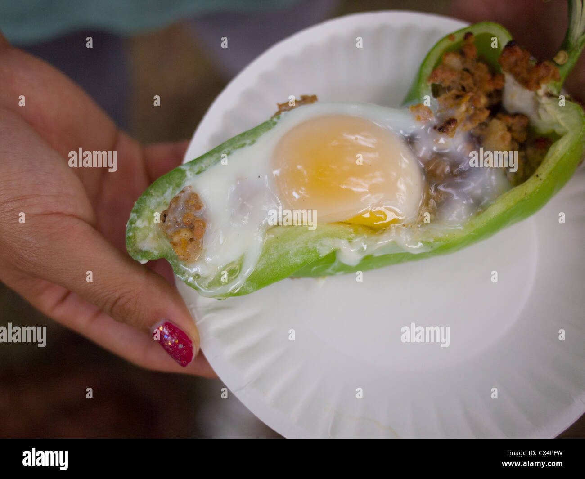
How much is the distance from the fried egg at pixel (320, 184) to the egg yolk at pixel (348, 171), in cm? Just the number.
0.9

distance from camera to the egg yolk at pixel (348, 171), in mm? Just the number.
180

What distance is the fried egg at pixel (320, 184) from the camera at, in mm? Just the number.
180

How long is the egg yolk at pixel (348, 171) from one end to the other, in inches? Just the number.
1.8

